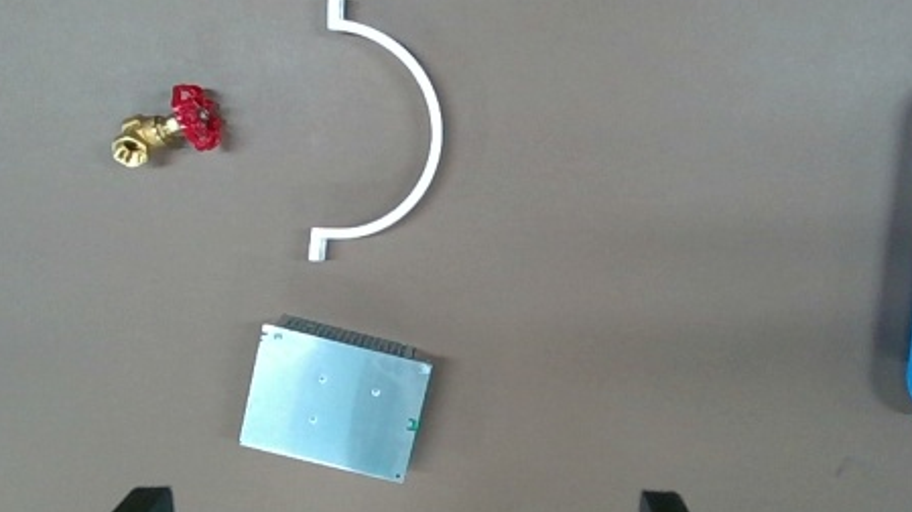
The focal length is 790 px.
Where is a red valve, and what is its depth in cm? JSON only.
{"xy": [198, 116], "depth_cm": 56.3}
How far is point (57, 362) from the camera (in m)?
0.630
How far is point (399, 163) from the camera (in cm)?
60.6
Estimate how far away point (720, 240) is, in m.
0.610
